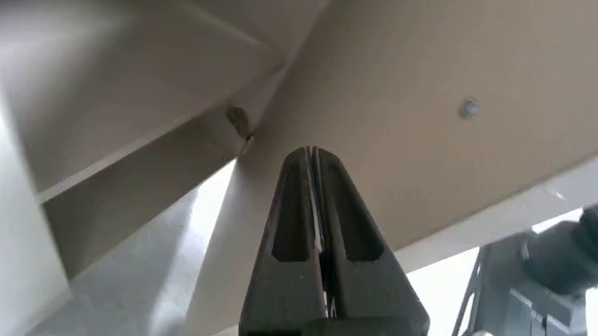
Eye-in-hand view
1. Can you estimate how far the point at 77,78 is from the point at 321,16? I need it in centimetres.
About 31.7 cm.
2. Can you estimate how far the point at 68,162 is from the point at 199,264? I need it in centimetres.
About 45.3 cm.
3. Can you estimate how far the point at 64,46 is from the point at 93,115? I need it in centimetres.
About 9.5 cm.
4. So how far away from us is the point at 93,115 in this picture? I need it in centimetres.
About 32.7 cm.
5. quick q: the point at 201,208 under 47 cm from the cam?
No.
6. closer one? the point at 199,264 / the point at 64,46
The point at 64,46.
7. Along the viewing direction, how far away is the point at 77,78? I need it in centimetres.
About 33.9 cm.
8. Am I right that the point at 68,162 is closer to the camera than the point at 321,16, or not?
Yes.
